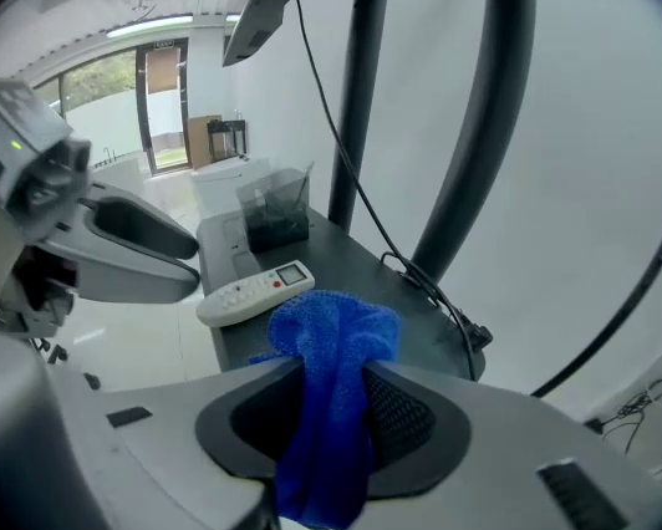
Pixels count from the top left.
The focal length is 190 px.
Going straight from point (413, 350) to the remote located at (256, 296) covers 0.163 metres.
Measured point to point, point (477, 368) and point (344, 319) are 0.160 metres apart.
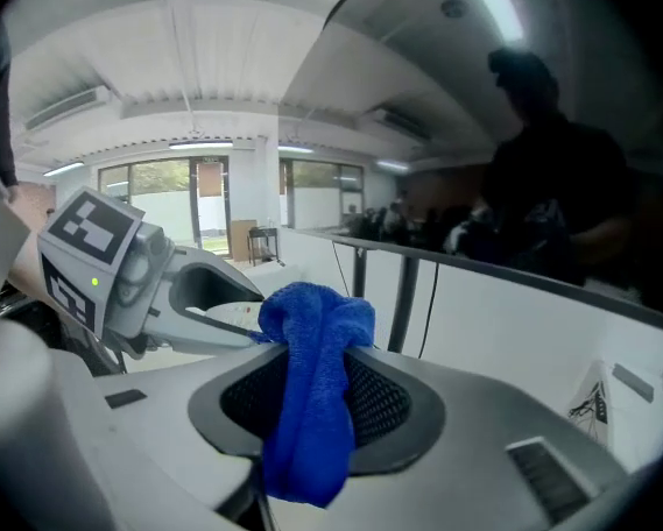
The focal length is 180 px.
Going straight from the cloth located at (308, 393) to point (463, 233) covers 0.251 metres.
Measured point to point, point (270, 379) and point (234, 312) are 0.113 metres apart.
